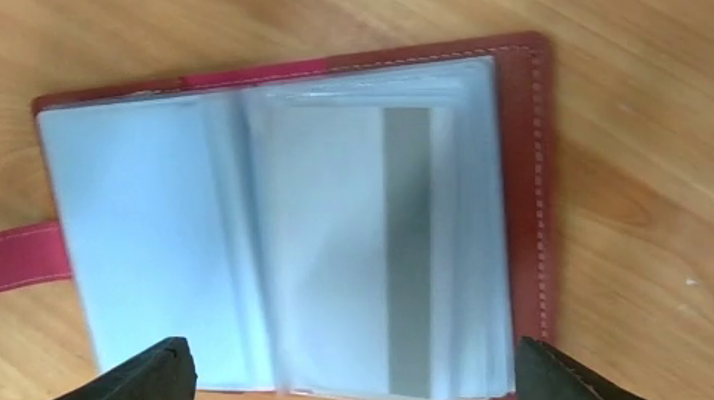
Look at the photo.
Q1. Moving left or right — which one takes the gripper toward the red cover at (x=8, y=260)?
A1. left

Q2. Is the card holder at (x=240, y=232) in line with the gripper's direction of pointing to within 5cm? Write 1 for yes and 0 for no.
A2. 1

